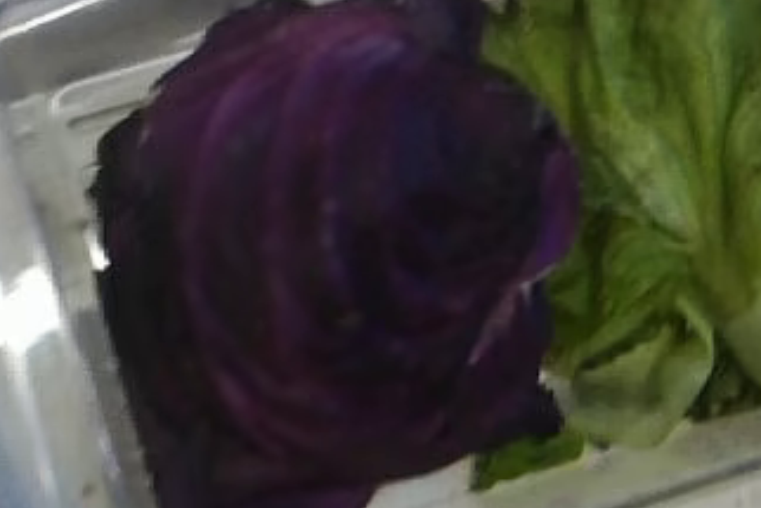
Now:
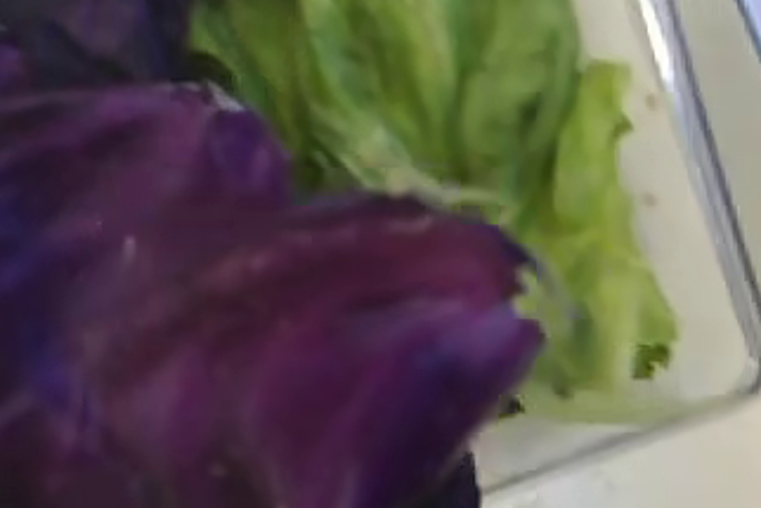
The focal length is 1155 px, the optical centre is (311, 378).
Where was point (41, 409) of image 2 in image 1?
[361, 372]
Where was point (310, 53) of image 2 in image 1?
[593, 72]
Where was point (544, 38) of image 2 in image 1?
out of view
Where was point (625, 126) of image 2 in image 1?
out of view
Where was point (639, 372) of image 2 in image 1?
out of view
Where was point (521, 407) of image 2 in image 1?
out of view
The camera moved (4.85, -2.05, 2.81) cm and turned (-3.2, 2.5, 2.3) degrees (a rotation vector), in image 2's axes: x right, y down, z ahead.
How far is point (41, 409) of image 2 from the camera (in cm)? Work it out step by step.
In image 1: (361, 372)
Lens distortion: small
With the camera's turn undone = (361, 372) rotated by (3.2, -2.5, -2.3) degrees = (309, 306)
Shift in x = 309 - 41 = 268 px
Pixels from centre = 309 - 311 = -2 px
Depth = (focal length * move right - pixels from centre * move ahead) / shift = (1155 * 4.85 - (-2) * 2.81) / 268 = (5601.75 - (-5.62)) / 268 = 5607.37 / 268 = 20.9 cm
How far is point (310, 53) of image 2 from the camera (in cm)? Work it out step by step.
In image 1: (593, 72)
Lens distortion: small
With the camera's turn undone = (593, 72) rotated by (3.2, -2.5, -2.3) degrees = (531, -5)
Shift in x = 531 - 310 = 221 px
Pixels from centre = 531 - 311 = 220 px
Depth = (focal length * move right - pixels from centre * move ahead) / shift = (1155 * 4.85 - 220 * 2.81) / 221 = (5601.75 - 618.2) / 221 = 4983.55 / 221 = 22.6 cm
